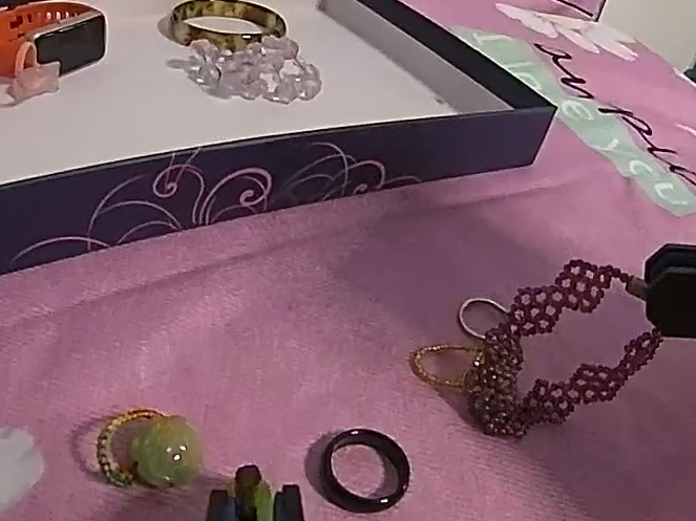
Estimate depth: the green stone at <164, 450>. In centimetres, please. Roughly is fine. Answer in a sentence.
The green stone at <164, 450> sits about 14 cm away.

